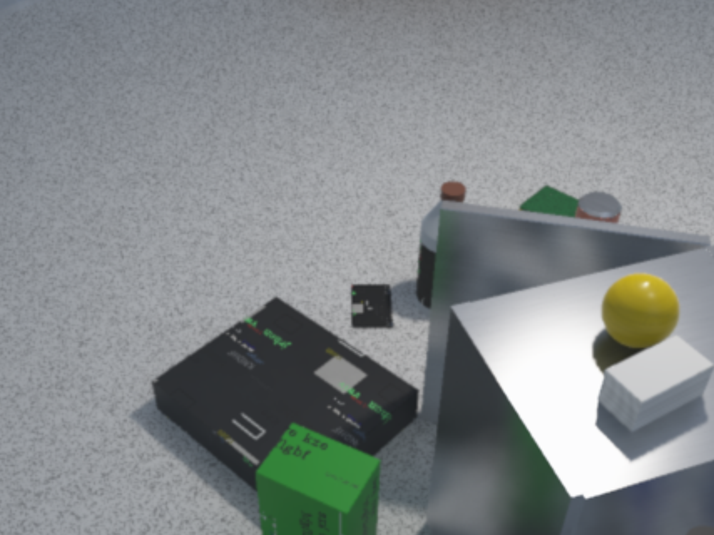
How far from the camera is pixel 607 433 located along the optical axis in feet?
2.06

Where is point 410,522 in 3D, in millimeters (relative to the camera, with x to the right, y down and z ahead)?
(55, 266, 921)

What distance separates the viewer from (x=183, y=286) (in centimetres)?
120.0

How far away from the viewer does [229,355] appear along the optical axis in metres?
1.03

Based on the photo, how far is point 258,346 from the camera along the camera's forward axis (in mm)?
1044

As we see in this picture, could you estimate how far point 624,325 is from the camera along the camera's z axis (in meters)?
0.66

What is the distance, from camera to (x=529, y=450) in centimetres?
63.7

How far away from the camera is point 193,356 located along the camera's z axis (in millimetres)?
1030

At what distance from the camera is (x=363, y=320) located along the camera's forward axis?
1154 mm

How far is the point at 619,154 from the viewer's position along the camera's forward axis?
4.794 feet

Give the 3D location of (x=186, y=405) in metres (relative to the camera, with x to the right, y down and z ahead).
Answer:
(-0.189, 0.153, 0.973)
